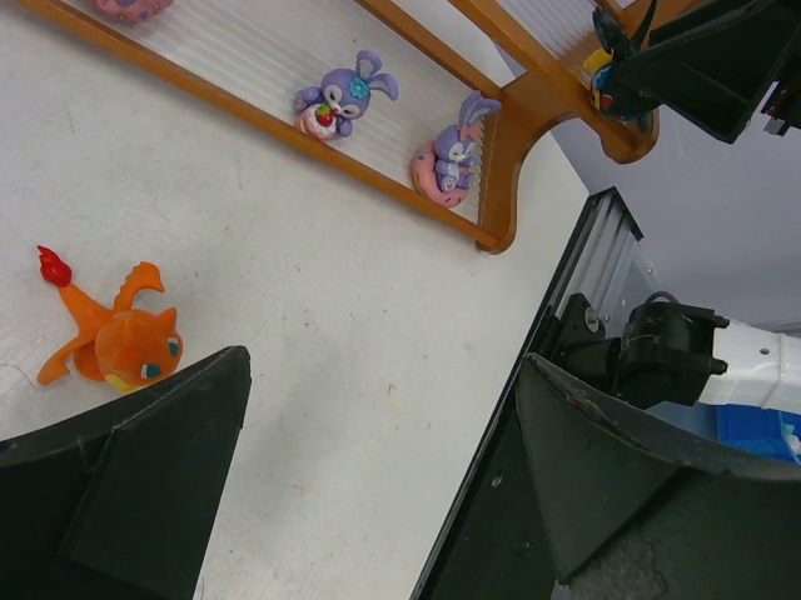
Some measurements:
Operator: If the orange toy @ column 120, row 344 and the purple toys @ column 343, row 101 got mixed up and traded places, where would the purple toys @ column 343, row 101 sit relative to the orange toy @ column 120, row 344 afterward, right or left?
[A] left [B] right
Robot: [A]
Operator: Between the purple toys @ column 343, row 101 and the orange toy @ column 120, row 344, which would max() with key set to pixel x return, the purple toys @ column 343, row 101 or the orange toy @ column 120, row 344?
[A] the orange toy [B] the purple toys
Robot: [B]
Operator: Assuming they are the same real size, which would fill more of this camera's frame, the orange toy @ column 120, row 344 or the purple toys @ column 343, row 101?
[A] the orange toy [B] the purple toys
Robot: [A]
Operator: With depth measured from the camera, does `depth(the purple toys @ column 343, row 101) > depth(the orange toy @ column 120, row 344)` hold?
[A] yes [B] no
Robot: [A]
